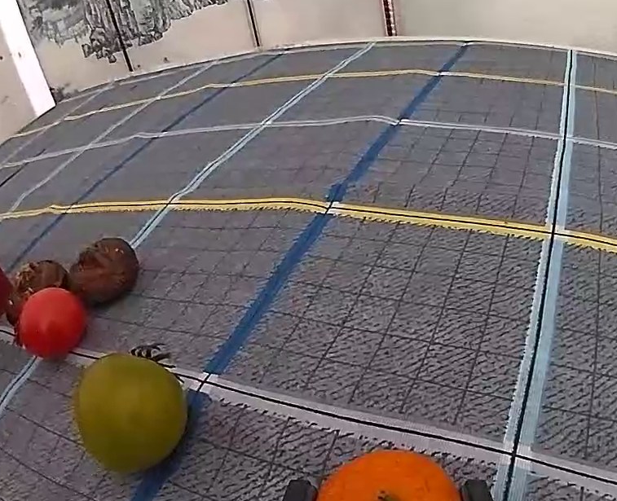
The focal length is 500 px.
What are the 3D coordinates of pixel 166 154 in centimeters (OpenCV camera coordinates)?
(-10.5, -7.4, 36.0)

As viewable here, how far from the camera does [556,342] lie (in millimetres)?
147

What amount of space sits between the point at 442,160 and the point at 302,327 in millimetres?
134

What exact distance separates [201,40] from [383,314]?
51.30 inches

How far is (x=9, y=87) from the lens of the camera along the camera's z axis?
1614 mm

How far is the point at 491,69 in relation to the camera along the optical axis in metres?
0.384

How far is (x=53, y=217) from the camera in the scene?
0.332 metres

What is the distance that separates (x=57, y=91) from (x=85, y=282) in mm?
1803

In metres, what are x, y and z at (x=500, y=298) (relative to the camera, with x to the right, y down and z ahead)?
(0.068, 0.016, 0.168)

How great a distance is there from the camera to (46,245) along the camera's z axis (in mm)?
299

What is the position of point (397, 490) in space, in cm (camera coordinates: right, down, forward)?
(1.8, 4.9, 9.3)

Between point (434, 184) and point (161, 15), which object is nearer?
point (434, 184)

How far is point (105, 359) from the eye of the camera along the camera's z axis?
0.472 ft

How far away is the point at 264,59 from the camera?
55.0 centimetres

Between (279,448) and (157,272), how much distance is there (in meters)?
0.123

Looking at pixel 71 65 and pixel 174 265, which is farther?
pixel 71 65

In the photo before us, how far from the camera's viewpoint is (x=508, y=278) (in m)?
0.176

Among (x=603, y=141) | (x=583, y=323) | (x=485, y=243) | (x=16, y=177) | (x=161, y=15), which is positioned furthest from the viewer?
(x=161, y=15)

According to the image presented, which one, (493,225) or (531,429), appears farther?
(493,225)

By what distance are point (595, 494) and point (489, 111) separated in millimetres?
260

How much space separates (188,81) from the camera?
0.546 metres

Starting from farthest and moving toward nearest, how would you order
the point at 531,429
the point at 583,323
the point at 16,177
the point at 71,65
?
the point at 71,65 → the point at 16,177 → the point at 583,323 → the point at 531,429

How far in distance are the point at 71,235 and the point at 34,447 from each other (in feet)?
0.543
